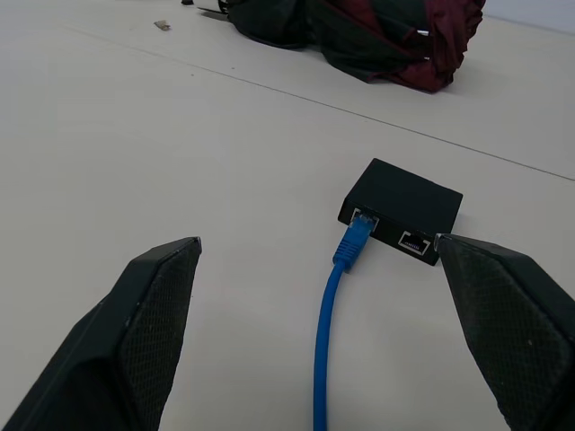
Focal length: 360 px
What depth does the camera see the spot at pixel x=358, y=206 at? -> 7.4 inches.
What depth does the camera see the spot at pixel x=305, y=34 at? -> 14.7 inches.
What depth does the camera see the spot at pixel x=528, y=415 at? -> 2.5 inches.
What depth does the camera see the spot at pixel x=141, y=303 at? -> 2.5 inches.
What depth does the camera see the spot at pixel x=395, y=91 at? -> 13.5 inches.
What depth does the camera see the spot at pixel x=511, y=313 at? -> 2.7 inches.
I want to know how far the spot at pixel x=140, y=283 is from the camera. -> 2.7 inches.
